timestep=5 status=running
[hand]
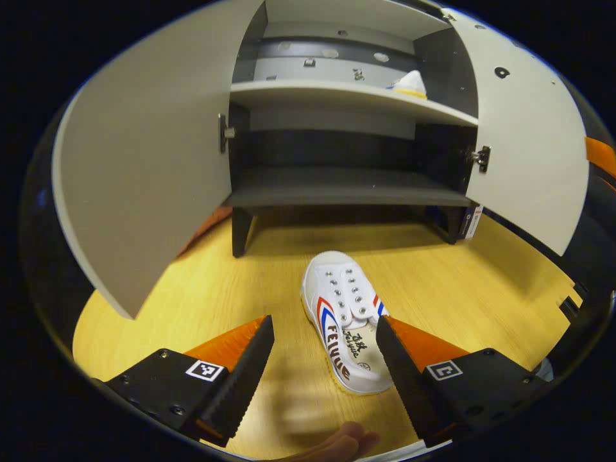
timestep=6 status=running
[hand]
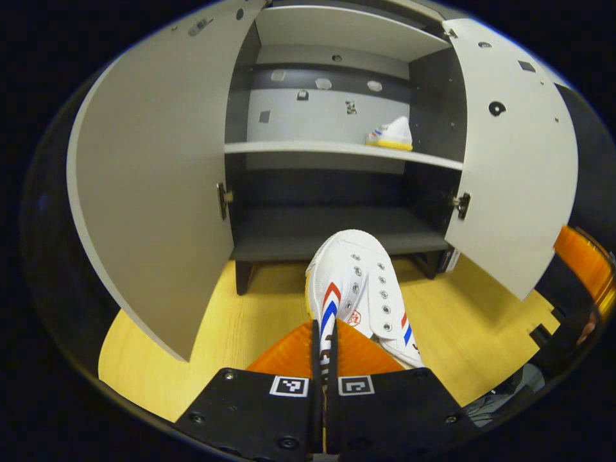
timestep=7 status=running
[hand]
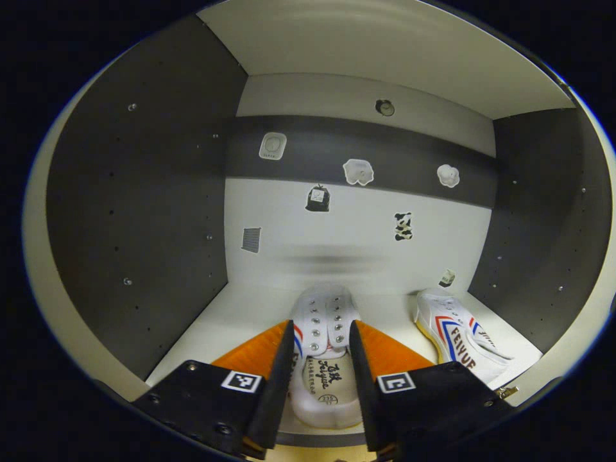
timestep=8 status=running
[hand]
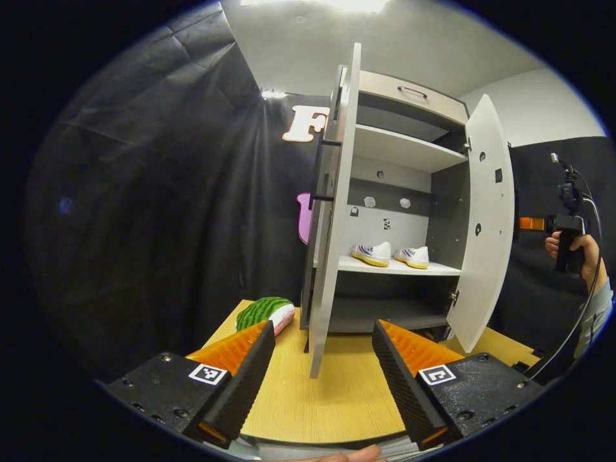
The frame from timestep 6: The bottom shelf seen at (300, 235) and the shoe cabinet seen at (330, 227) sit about 0.076 m from each other.
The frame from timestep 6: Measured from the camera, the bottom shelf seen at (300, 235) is 0.383 m away.
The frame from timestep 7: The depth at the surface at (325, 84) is 0.257 m.
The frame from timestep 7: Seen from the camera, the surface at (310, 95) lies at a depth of 0.264 m.
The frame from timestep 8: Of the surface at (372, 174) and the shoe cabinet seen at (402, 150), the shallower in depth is the shoe cabinet seen at (402, 150).
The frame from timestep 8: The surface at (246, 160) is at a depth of 0.952 m.
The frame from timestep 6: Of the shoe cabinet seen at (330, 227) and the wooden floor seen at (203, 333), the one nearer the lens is the wooden floor.
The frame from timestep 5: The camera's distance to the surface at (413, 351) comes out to 0.085 m.
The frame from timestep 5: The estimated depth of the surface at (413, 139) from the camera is 0.507 m.
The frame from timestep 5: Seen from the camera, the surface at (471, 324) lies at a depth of 0.211 m.
